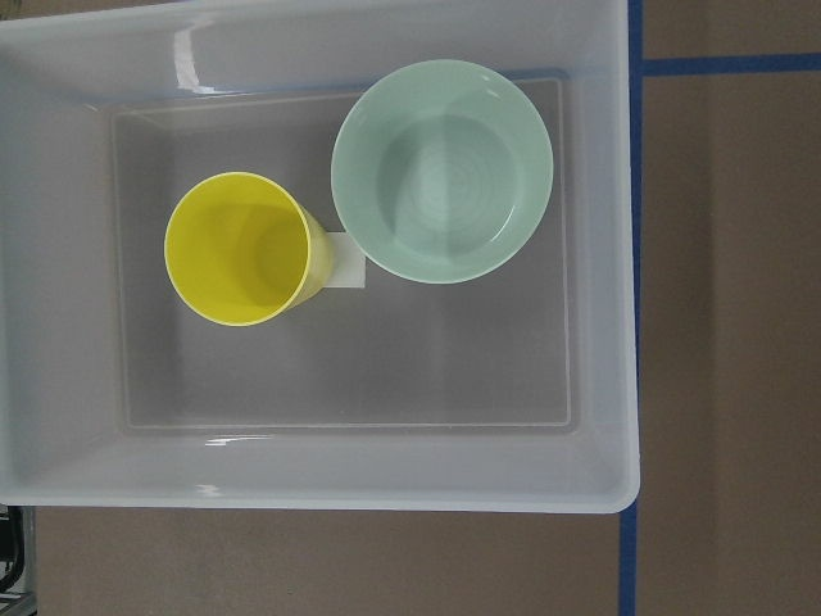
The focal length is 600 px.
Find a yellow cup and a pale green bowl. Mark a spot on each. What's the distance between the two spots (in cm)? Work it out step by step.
Yellow cup: at (249, 256), depth ~ 36.8 cm
Pale green bowl: at (443, 161), depth ~ 36.2 cm
Gap in the image plane ~ 13.2 cm
Depth gap = 36.8 - 36.2 = 0.6 cm
Distance = sqrt(gap in the image plane**2 + depth gap**2) = sqrt(13.2**2 + 0.6**2) = 13.2 cm
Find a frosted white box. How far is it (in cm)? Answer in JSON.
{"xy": [480, 394], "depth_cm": 36.7}
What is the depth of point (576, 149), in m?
0.354
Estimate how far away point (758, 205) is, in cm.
34.4
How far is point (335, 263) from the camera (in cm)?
37.6
